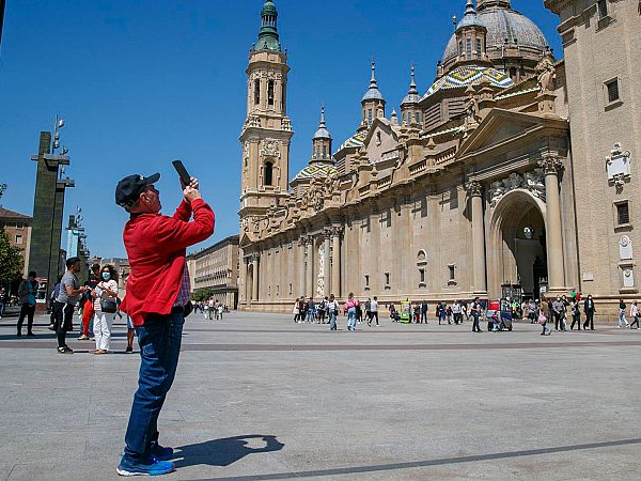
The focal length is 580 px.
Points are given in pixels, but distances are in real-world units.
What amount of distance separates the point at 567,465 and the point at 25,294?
14.7m

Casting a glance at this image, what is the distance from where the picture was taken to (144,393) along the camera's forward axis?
3710mm

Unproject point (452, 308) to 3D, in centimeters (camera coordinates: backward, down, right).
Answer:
(-3634, 431, 839)

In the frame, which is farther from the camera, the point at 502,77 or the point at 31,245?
the point at 502,77

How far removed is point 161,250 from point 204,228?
1.03 feet

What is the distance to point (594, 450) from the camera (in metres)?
3.97

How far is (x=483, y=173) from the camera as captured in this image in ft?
116

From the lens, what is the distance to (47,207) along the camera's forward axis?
30.0 metres

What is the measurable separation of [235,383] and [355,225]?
153ft

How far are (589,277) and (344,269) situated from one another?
96.3ft

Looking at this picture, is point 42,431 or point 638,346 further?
point 638,346

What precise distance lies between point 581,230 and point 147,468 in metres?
28.4

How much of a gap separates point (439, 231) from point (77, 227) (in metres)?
42.4

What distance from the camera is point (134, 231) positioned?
3.92 m

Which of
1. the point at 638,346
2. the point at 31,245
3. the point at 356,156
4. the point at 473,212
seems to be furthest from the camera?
the point at 356,156

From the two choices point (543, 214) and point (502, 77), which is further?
point (502, 77)

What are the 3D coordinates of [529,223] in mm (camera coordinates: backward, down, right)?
(-36599, -1067, 13455)

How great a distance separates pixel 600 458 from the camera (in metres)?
3.78

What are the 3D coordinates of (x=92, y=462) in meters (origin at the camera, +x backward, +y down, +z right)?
(-3.71, 1.40, -1.43)

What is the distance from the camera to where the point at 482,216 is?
3581cm

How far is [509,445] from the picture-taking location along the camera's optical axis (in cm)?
415

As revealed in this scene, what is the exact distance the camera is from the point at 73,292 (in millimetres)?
11790

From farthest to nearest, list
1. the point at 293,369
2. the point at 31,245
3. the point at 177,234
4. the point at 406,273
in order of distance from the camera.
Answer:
the point at 406,273 > the point at 31,245 > the point at 293,369 > the point at 177,234
